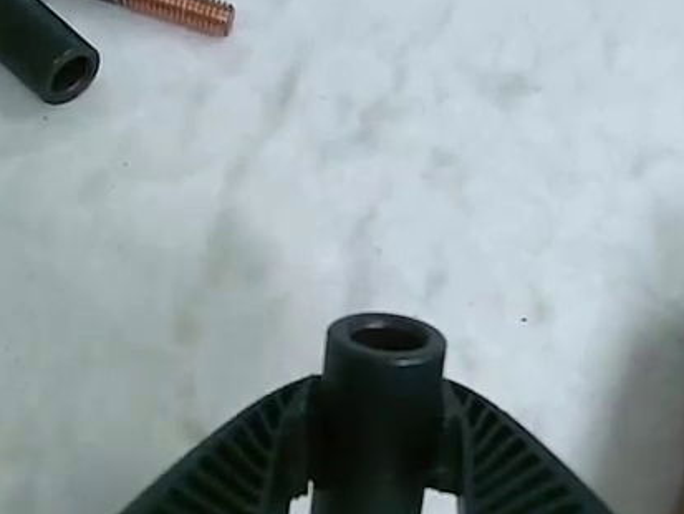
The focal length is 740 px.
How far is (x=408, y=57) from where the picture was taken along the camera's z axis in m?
0.216

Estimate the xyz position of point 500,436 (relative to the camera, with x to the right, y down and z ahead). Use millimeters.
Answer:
(24, 27, 110)

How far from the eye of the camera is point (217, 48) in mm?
210

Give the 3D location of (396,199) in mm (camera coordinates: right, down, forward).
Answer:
(15, -15, 200)

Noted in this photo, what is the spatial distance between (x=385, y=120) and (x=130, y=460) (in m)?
0.108

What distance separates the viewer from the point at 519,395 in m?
0.184

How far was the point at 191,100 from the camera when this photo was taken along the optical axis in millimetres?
204

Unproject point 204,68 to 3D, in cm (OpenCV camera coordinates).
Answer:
(-3.6, -5.0, 20.7)

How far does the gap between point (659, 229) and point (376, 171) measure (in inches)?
3.22

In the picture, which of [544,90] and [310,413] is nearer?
[310,413]

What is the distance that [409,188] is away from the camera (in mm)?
201

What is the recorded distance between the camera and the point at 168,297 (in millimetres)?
184

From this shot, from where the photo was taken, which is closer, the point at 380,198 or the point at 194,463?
the point at 194,463

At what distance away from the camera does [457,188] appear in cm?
20.3

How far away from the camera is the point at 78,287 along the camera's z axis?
183 millimetres

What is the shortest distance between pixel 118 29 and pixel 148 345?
0.286 feet

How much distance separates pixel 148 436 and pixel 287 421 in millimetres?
68

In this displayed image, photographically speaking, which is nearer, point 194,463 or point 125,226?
point 194,463

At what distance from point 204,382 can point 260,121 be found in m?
0.071

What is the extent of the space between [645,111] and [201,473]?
17.5cm

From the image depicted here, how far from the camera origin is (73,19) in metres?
0.208
